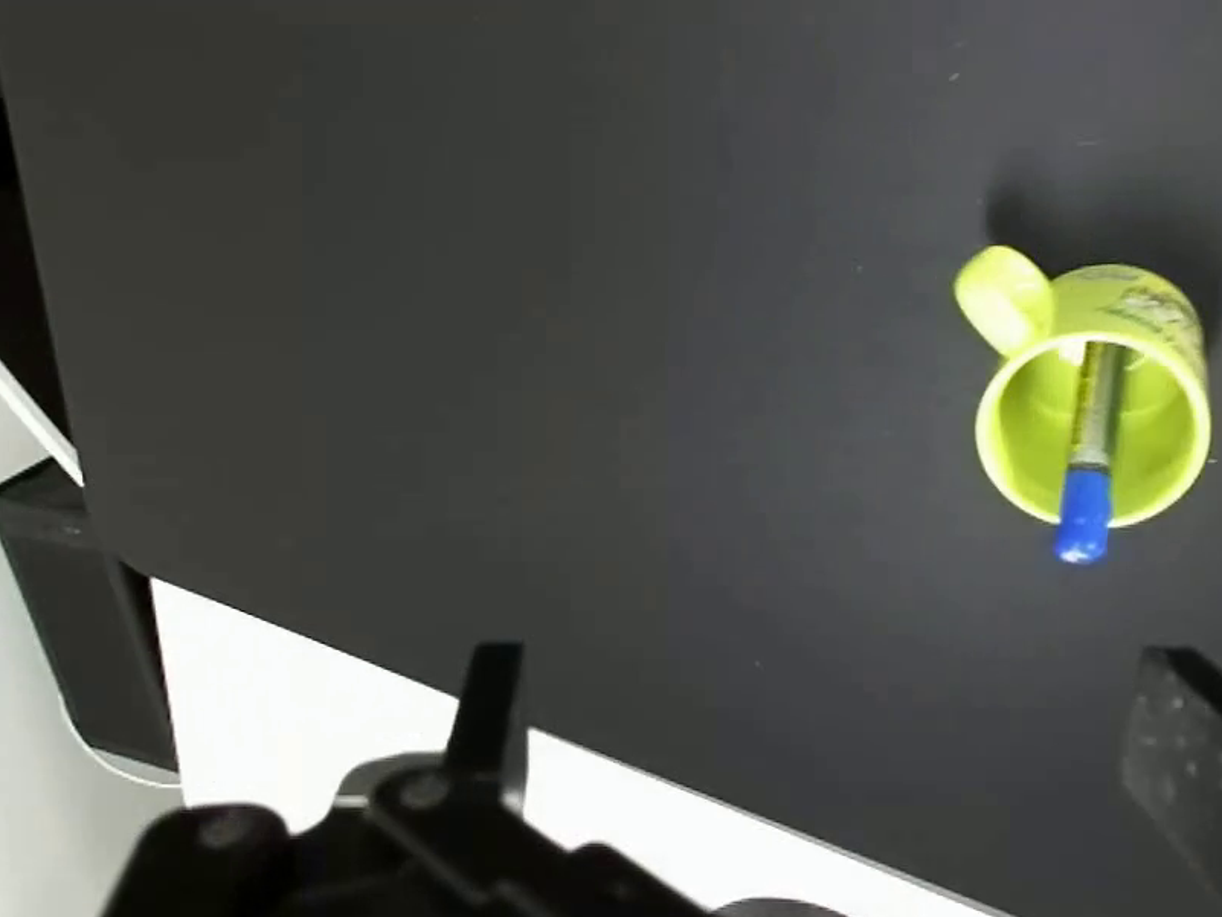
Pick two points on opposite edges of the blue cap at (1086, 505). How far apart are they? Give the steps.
Actual span ≈ 4.1 cm
Opposite edges: (1078, 564), (1092, 469)
Span in pixels = √((1092 - 1078)² + (564 - 469)²) = 96 px
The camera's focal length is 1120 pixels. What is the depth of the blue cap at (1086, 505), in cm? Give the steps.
Depth = focal length × actual span / span in pixels = 1120 × 4.1 / 96 = 47.8 cm
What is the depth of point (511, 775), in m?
0.135
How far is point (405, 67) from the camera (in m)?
0.593
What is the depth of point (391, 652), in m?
0.836
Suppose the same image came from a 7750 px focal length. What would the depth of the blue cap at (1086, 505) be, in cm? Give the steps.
Depth = focal length × actual span / span in pixels = 7750 × 4.1 / 96 = 331.0 cm
